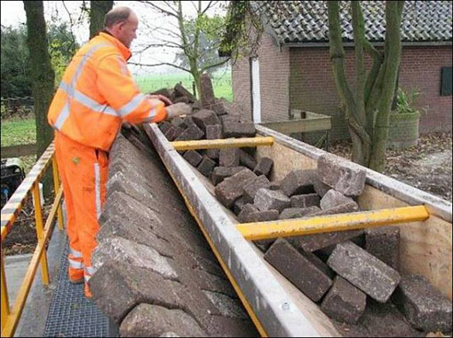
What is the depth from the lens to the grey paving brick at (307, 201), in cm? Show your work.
Edge pixels: (290, 201), (319, 199)
True size across the line of sight ≈ 26.8 cm
Apparent size = √((319 - 290)² + (201 - 199)²) = 29 px
Focal length ≈ 470 px
Depth = focal length · true size / apparent size = 470 · 26.8 / 29 = 434.3 cm
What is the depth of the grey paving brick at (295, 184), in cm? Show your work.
Edge pixels: (279, 183), (313, 183)
True size across the line of sight ≈ 32.6 cm
Apparent size = 313 - 279 = 34 px
Depth = focal length · true size / apparent size = 470 · 32.6 / 34 = 450.6 cm
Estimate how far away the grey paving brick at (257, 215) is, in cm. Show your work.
Edge pixels: (243, 217), (279, 214)
True size across the line of sight ≈ 30.0 cm
Apparent size = √((279 - 243)² + (217 - 214)²) = 36 px
Depth = focal length · true size / apparent size = 470 · 30.0 / 36 = 391.7 cm
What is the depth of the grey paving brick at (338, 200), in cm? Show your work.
Edge pixels: (319, 205), (357, 204)
True size across the line of sight ≈ 31.6 cm
Apparent size = √((357 - 319)² + (205 - 204)²) = 38 px
Depth = focal length · true size / apparent size = 470 · 31.6 / 38 = 390.8 cm
